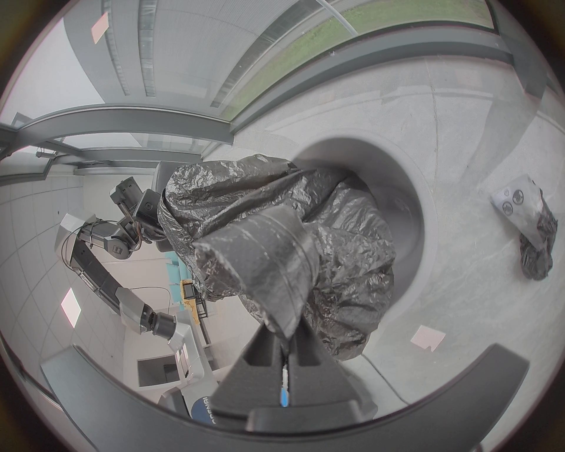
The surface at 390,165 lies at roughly 121 millimetres from the camera.
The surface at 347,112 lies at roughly 347 millimetres from the camera.
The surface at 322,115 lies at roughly 413 millimetres from the camera.
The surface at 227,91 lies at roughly 577 millimetres from the camera.
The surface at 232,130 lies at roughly 940 millimetres from the camera.
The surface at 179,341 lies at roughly 347 millimetres from the camera.
